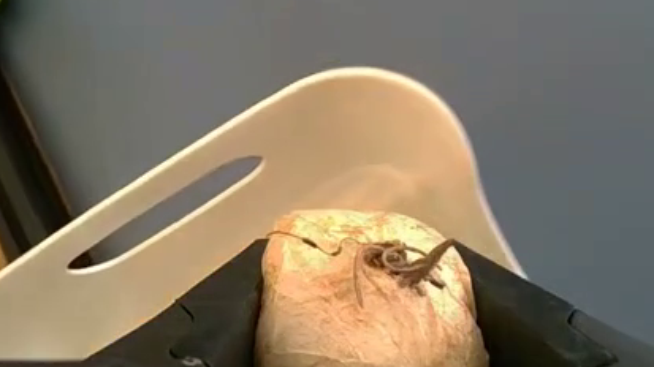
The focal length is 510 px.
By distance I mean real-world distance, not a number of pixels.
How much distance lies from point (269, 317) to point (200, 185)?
0.375ft

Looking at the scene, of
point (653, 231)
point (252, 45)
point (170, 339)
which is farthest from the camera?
point (252, 45)

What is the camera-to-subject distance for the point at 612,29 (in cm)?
16.6

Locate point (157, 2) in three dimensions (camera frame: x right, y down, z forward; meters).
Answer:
(-0.067, -0.071, 0.196)

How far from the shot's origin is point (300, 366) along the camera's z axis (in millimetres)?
74

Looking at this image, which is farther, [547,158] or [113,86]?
[113,86]

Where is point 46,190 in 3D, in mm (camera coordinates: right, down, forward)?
(-111, 3, 195)

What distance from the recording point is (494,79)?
0.17m

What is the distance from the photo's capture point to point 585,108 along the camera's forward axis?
0.17m

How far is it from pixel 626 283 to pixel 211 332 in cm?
14.6

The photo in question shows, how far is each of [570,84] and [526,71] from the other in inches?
0.55

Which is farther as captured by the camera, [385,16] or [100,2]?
[100,2]

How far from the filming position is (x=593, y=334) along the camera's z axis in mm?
70

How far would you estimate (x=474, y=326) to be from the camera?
0.251 feet

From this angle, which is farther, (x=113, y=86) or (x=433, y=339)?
(x=113, y=86)

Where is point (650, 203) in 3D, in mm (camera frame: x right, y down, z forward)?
(99, 6, 164)

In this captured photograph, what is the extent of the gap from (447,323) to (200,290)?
0.123ft

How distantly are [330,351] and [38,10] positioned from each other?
7.98 inches

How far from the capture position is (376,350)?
7.4 centimetres

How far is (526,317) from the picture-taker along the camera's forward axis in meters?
0.07

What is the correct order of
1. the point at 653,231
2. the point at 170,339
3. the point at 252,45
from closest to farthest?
the point at 170,339 < the point at 653,231 < the point at 252,45

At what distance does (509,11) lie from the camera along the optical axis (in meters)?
0.17

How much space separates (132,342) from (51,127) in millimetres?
171
